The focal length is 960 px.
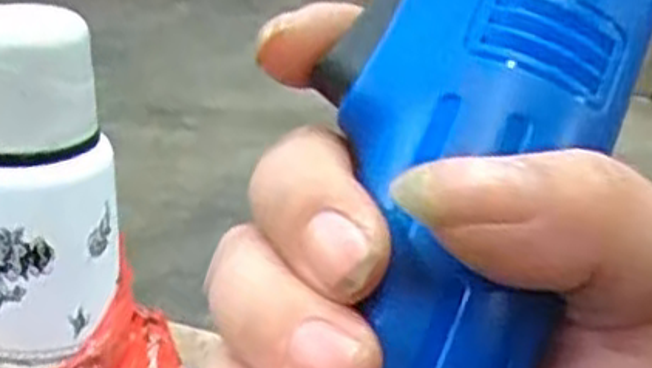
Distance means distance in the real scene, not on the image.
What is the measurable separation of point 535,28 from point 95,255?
25.3 centimetres

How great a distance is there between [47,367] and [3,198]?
0.271 ft

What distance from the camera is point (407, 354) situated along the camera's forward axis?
0.460 ft

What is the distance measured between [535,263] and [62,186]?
0.30m

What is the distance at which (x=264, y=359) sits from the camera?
0.456 feet

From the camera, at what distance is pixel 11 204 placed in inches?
15.71

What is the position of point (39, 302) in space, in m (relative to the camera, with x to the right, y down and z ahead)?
(-0.125, 0.052, 0.419)

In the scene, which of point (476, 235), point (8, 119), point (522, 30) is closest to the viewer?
point (476, 235)

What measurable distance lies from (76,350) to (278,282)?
1.025 ft

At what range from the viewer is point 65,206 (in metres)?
0.41

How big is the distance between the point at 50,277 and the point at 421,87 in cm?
20.5

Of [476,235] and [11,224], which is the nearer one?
[476,235]

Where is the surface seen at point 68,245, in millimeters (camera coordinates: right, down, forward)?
(-111, 26, 415)

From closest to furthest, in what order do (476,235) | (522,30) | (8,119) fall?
(476,235)
(522,30)
(8,119)

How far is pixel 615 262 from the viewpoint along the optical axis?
0.438 feet

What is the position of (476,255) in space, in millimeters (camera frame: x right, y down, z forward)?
(21, 10, 132)

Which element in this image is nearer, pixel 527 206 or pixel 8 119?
pixel 527 206

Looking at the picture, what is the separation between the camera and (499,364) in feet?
0.48

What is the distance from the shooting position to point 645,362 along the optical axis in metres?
0.14

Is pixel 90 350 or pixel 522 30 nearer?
pixel 522 30

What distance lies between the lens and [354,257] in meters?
0.14

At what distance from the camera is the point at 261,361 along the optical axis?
5.49 inches

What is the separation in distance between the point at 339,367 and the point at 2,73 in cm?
29.0
